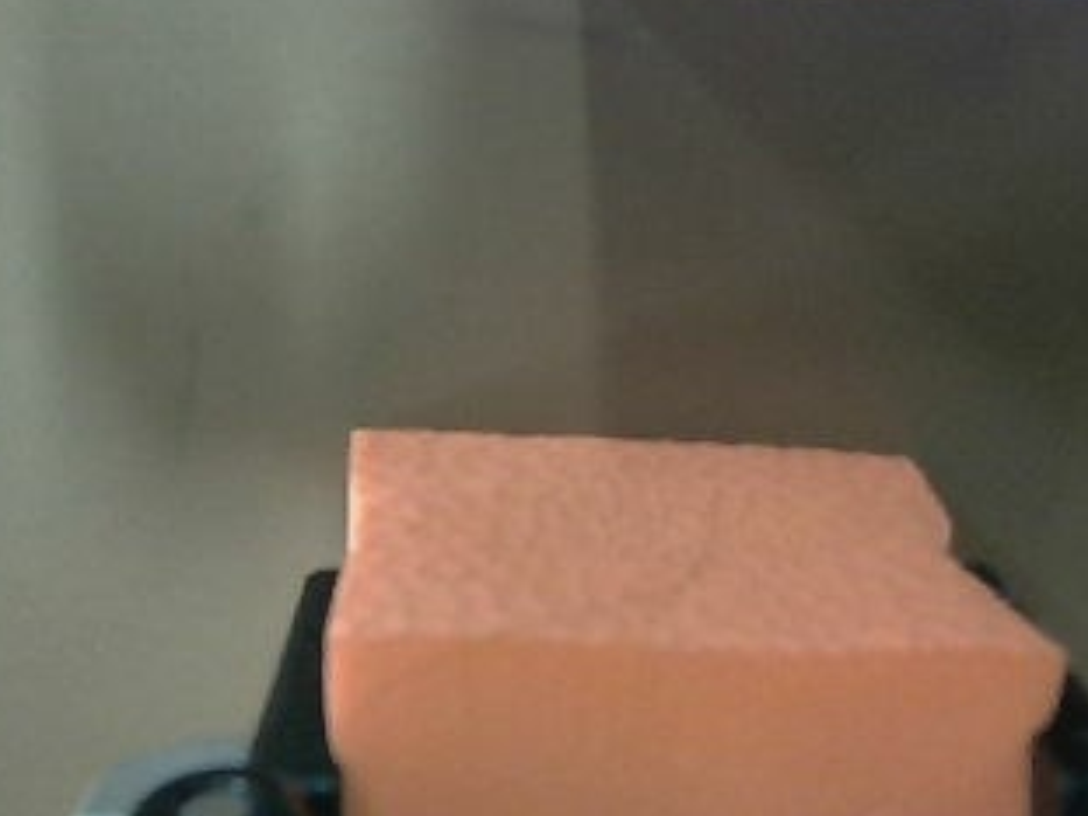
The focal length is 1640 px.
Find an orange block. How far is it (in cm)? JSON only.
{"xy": [687, 716], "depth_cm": 11.8}
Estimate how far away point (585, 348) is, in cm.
17.2
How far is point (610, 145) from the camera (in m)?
0.17
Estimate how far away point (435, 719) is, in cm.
11.7
